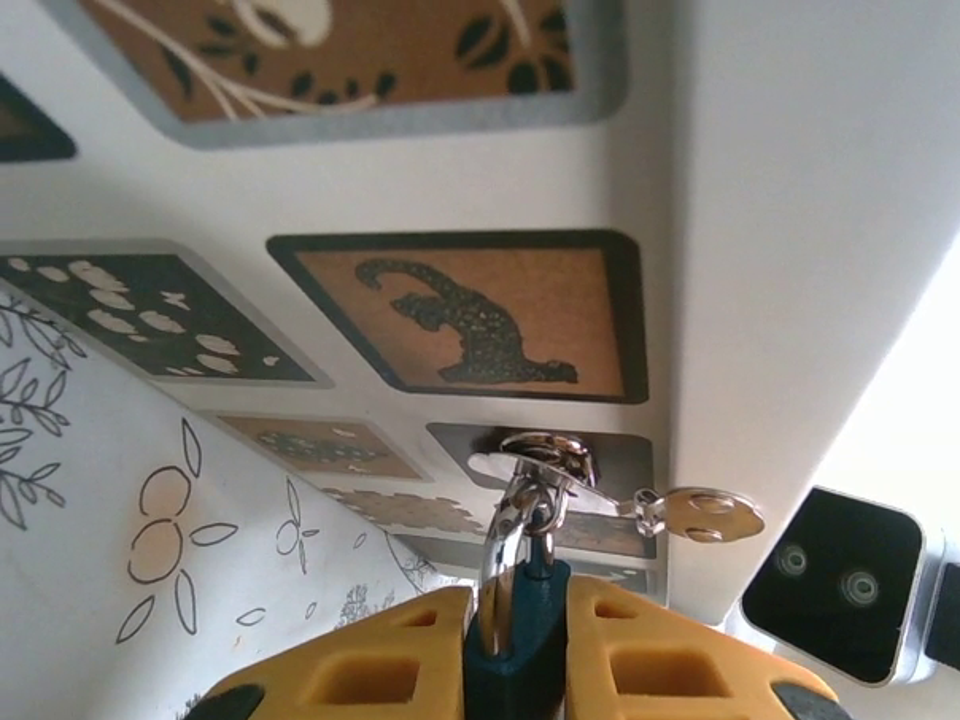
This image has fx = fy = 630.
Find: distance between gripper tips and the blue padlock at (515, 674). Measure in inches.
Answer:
It's 0.9 in.
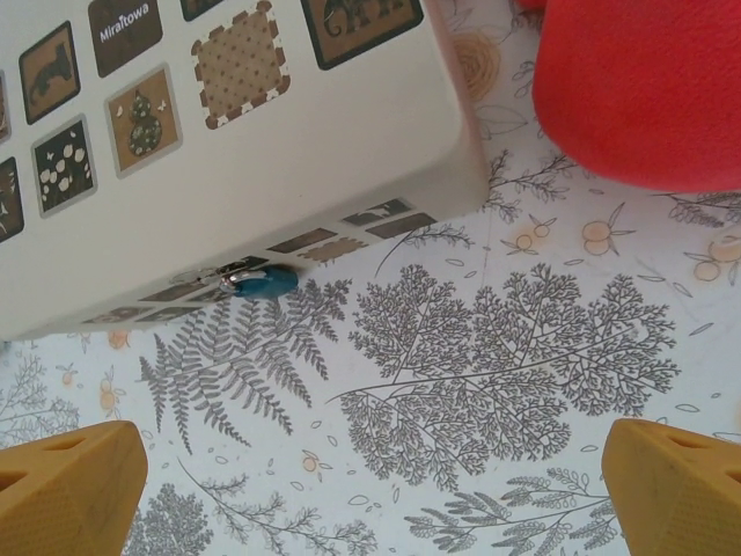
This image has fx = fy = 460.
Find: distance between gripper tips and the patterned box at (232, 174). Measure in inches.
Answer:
It's 4.7 in.
